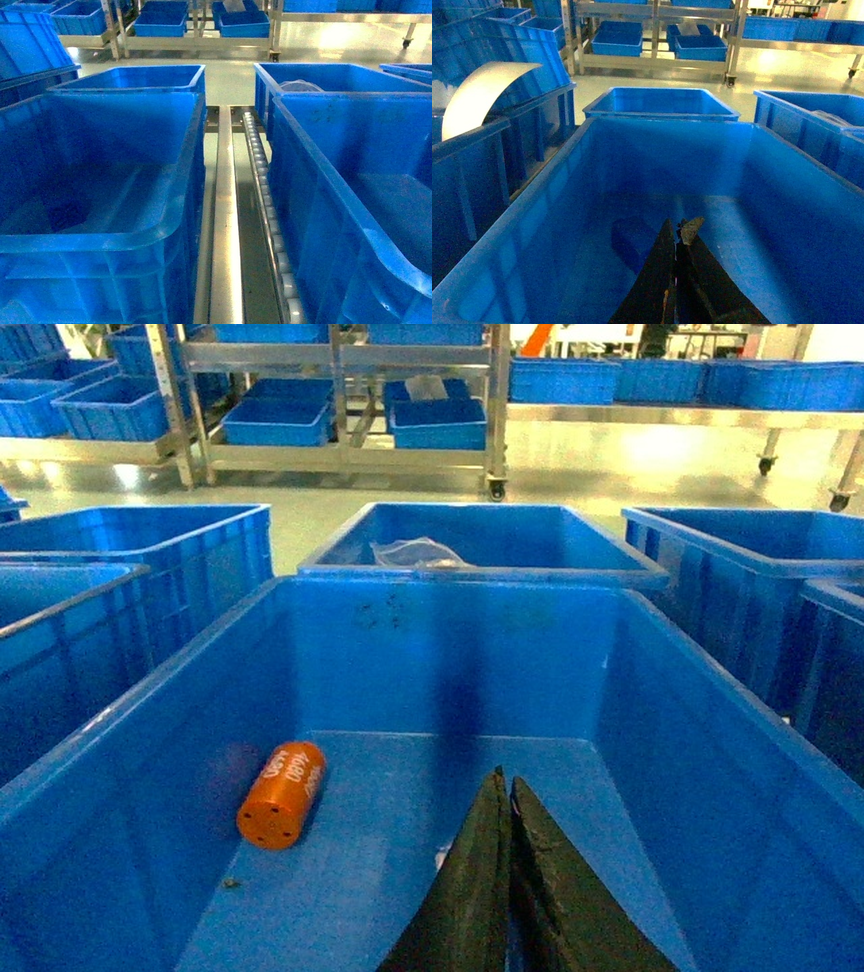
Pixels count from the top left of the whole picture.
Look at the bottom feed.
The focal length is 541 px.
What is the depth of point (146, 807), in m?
0.267
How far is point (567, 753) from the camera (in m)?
0.508
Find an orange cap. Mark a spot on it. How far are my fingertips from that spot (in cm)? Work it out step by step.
Where the fingertips would meet: pixel (488, 781), depth ≈ 10.1 cm
Orange cap: pixel (281, 791), depth ≈ 38.1 cm
Ahead = object depth - fingertip depth = 38.1 - 10.1 = 28.0 cm
Right of the fingertips ≈ -12.2 cm
Down from the fingertips ≈ 7.1 cm
Total distance = sqrt(ahead^2 + right^2 + down^2) = sqrt(28.0^2 + (-12.2)^2 + 7.1^2) = 31.4 cm
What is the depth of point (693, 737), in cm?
32.7
